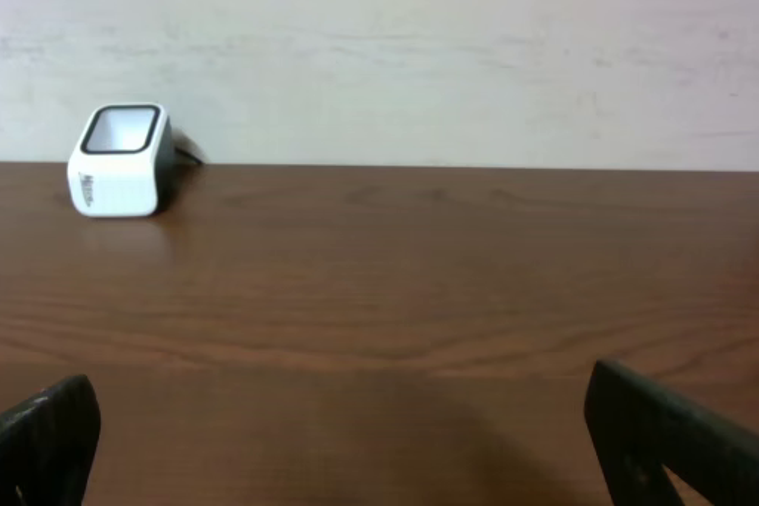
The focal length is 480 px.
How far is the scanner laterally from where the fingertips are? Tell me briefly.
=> From here, 20.9 cm to the left.
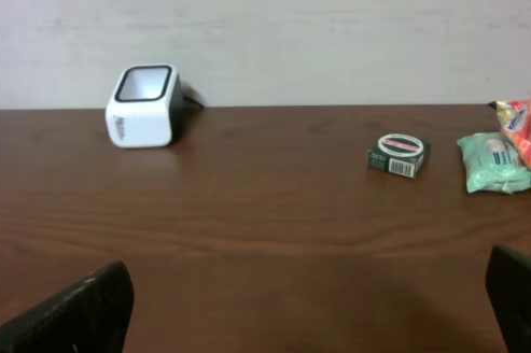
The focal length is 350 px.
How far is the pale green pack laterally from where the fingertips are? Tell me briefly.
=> From here, 22.0 cm to the right.
